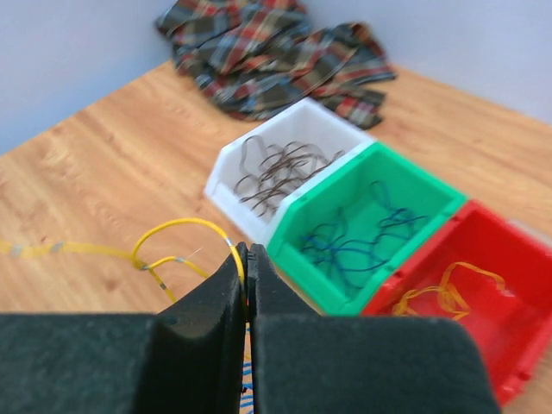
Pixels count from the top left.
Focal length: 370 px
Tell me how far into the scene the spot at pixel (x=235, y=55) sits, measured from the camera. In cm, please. 62.9 cm.
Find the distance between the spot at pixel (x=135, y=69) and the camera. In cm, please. 73.4 cm from the camera.
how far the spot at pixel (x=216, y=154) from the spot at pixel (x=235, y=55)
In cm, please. About 19.6 cm apart.
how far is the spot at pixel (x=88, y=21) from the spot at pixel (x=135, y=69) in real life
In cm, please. approx 12.5 cm
